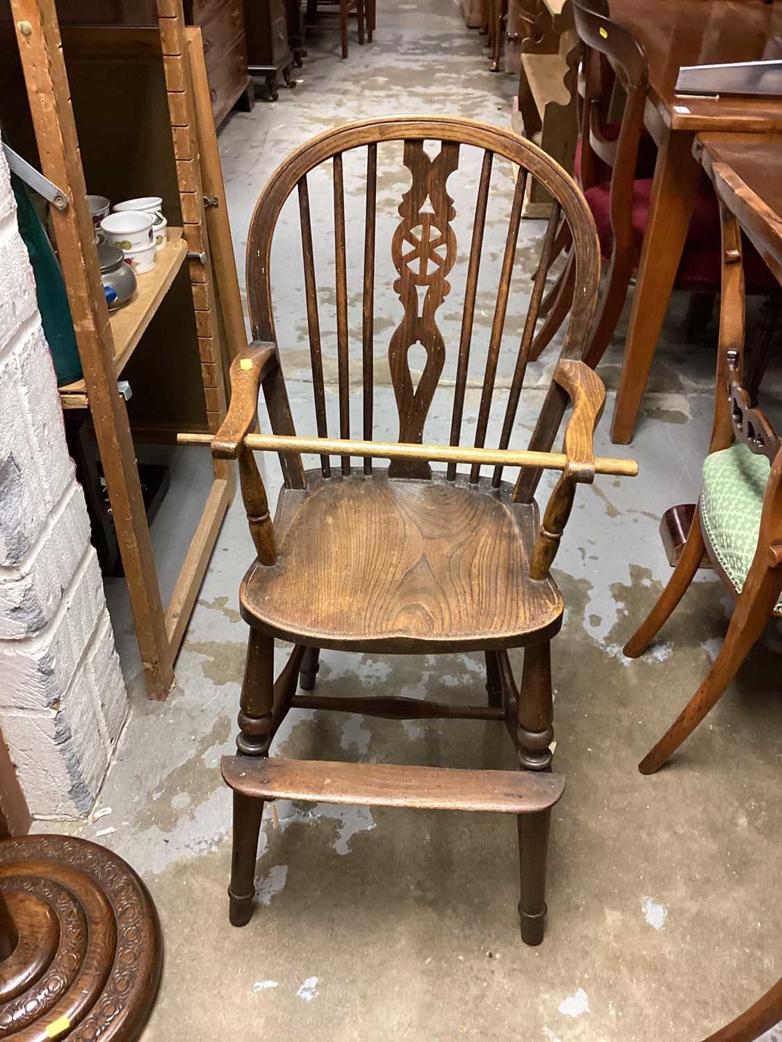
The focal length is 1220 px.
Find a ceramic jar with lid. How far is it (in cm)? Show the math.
Location: (116, 276)
Endpoints: (108, 246), (123, 303)
Span in the image = sqrt((123 - 108)**2 + (303 - 246)**2) = 59 px
Real span ~ 7.7 cm
Depth = focal length * real span / span in the image = 1220 * 7.7 / 59 = 159.2 cm
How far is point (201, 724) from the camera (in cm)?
171.0
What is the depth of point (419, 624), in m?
1.331
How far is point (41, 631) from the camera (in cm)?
140.0
